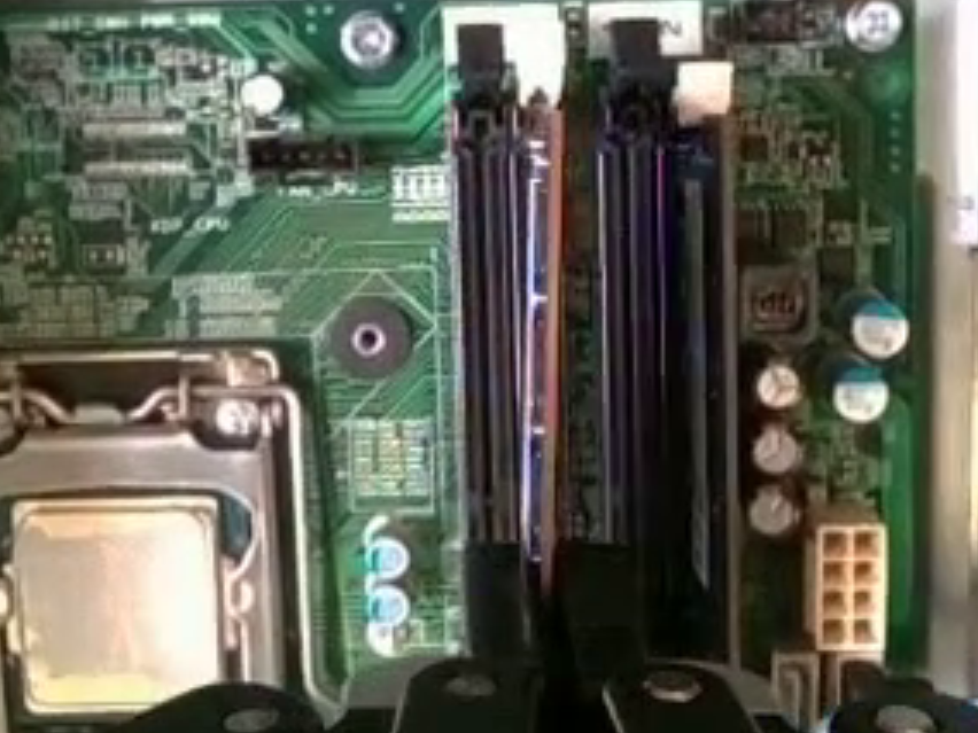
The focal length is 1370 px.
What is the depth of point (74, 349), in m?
0.199
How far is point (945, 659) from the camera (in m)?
0.218
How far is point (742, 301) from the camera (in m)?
0.192
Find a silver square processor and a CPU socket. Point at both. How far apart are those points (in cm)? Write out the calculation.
Silver square processor: at (118, 572), depth ≈ 20.0 cm
CPU socket: at (136, 483), depth ≈ 19.9 cm
Gap in the image plane ≈ 1.4 cm
Depth gap = 20.0 - 19.9 = 0.1 cm
Total distance = sqrt(gap in the image plane^2 + depth gap^2) = sqrt(1.4^2 + 0.1^2) = 1.4 cm
